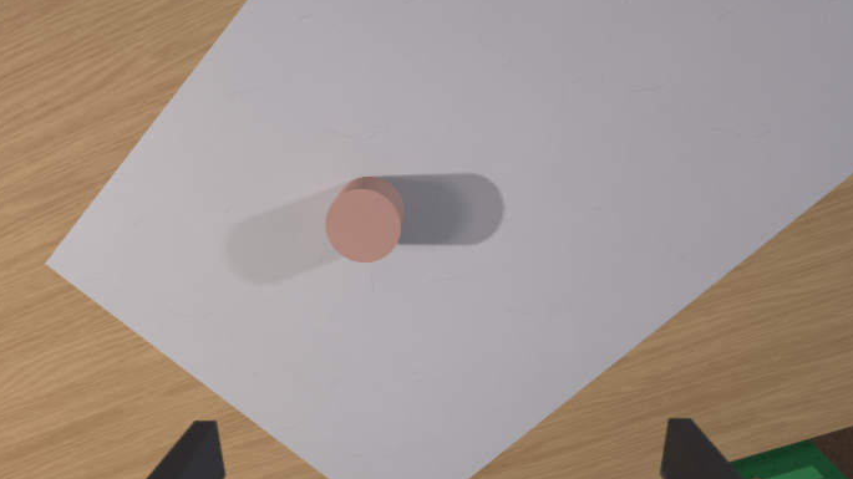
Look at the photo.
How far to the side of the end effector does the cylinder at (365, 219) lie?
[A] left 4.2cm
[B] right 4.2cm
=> A
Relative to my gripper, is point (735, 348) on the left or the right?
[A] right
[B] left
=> A
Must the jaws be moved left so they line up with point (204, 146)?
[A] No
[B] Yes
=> B
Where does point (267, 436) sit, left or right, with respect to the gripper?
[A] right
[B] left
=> B
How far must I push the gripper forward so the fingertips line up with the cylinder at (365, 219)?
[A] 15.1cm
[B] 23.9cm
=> B
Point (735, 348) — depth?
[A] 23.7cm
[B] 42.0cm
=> B
